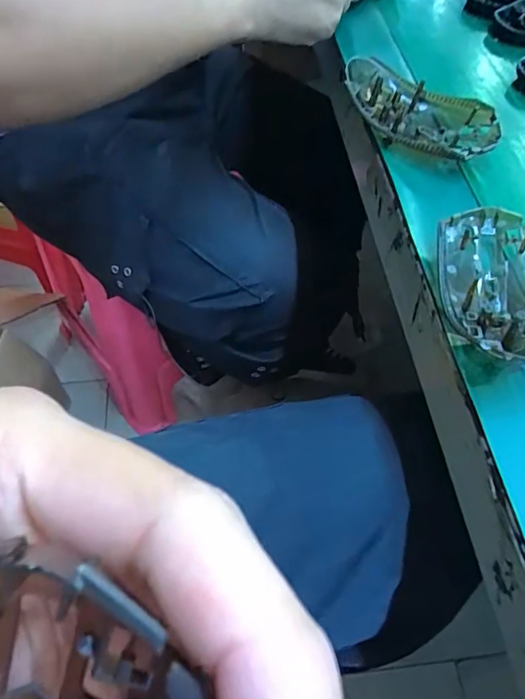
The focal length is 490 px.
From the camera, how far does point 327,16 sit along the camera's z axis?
385mm

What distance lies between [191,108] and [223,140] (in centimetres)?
6.0

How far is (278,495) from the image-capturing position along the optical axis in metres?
0.281

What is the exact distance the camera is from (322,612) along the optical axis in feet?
0.947

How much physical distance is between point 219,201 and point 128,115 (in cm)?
15.1

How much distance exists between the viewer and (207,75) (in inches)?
24.52

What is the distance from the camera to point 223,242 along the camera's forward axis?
503 millimetres

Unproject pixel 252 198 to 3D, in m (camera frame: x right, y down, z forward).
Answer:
(-0.011, -0.167, 0.547)

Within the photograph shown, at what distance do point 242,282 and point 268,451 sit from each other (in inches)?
9.83

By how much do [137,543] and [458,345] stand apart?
0.226 m

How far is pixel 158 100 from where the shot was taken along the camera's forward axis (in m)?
0.582

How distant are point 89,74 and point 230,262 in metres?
0.223

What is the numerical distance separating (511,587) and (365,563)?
0.283ft

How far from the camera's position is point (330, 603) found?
11.37 inches

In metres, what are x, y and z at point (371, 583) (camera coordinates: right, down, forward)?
(0.064, 0.138, 0.290)

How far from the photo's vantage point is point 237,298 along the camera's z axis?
512 millimetres

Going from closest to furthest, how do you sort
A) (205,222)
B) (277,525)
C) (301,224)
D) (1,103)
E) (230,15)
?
(277,525)
(1,103)
(230,15)
(205,222)
(301,224)

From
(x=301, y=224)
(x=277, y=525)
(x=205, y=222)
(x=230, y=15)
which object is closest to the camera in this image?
(x=277, y=525)

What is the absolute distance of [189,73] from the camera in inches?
23.36

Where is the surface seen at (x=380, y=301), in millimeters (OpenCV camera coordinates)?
(266, -108, 1111)

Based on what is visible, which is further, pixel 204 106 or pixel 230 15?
pixel 204 106

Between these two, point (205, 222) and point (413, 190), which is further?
point (205, 222)

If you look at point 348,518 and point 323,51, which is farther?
point 323,51
